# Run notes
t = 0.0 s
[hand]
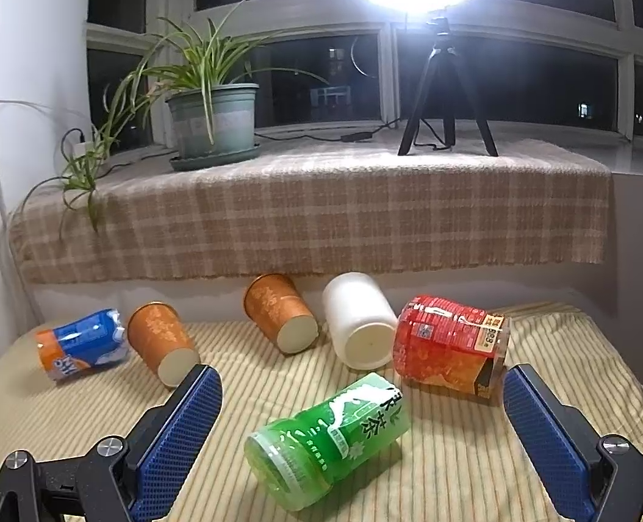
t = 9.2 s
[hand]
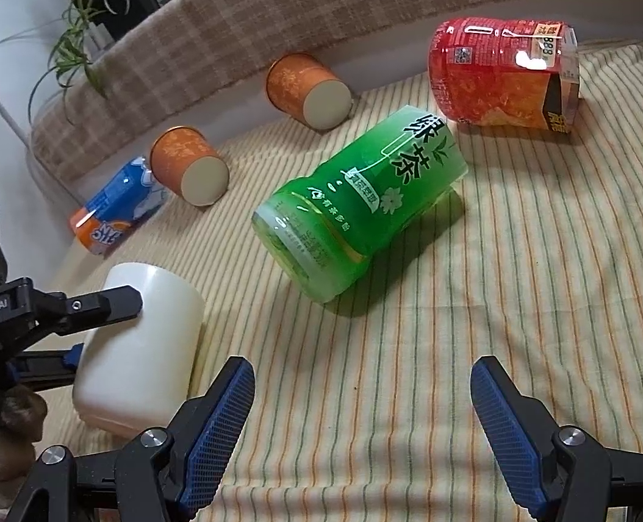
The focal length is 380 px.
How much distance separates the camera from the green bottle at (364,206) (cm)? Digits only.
18.4
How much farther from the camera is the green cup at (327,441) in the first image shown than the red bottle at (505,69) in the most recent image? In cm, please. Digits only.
4.3
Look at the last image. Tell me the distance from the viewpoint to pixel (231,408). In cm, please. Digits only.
9.4
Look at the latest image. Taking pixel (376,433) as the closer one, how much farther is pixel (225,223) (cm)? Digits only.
16.8
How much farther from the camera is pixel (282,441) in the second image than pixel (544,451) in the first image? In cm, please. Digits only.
10.5
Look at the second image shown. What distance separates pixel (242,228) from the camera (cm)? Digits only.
30.9
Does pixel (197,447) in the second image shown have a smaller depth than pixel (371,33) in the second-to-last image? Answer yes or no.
Yes
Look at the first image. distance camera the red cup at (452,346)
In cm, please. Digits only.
29.5
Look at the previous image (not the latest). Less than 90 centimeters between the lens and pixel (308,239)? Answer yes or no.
Yes
